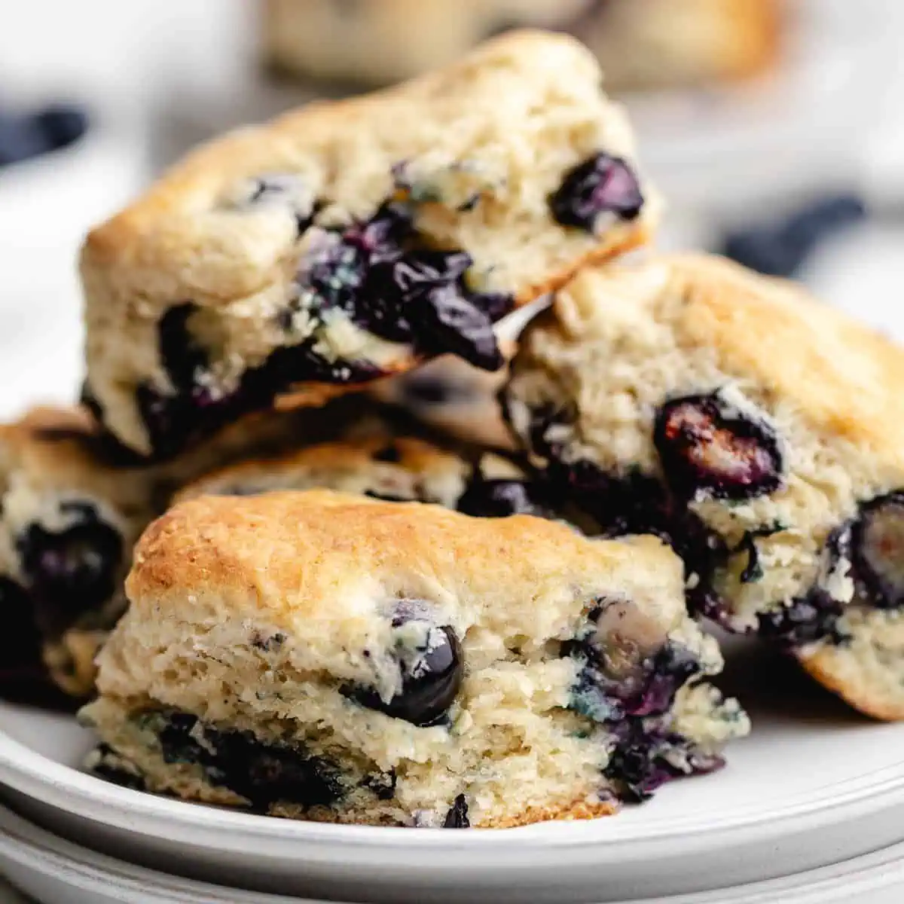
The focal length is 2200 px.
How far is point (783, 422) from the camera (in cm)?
25.7
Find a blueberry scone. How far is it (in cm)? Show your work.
Location: (402, 666)
Endpoints: (104, 648), (741, 711)
Apparent size = √((741 − 104)² + (711 − 648)²) = 640 px
Physical size ≈ 7.1 cm
Distance = focal length × physical size / apparent size = 2200 × 7.1 / 640 = 24.4 cm
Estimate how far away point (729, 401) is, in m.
0.259
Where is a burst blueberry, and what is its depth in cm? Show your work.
Location: (715, 450)
Endpoints: (655, 423), (781, 479)
Apparent size = √((781 − 655)² + (479 − 423)²) = 138 px
Physical size ≈ 1.6 cm
Distance = focal length × physical size / apparent size = 2200 × 1.6 / 138 = 25.5 cm
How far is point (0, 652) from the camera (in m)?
0.282
